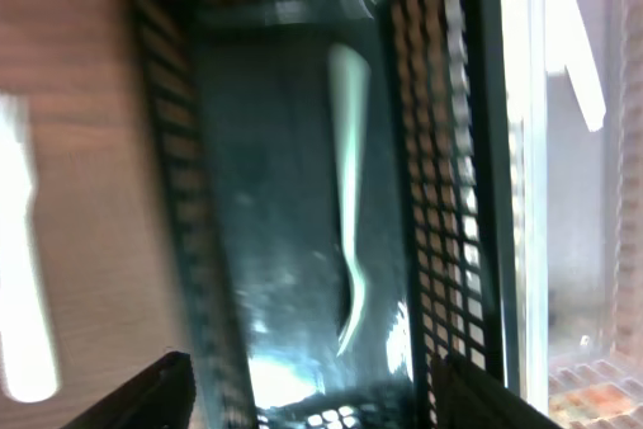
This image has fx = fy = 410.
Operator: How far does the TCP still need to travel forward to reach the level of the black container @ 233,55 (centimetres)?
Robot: 15.3 centimeters.
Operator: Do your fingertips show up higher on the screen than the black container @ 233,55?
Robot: No.
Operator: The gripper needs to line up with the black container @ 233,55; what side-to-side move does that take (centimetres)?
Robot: 3.7 centimeters to the left.
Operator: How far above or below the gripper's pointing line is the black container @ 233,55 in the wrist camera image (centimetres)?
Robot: 6.0 centimeters up.
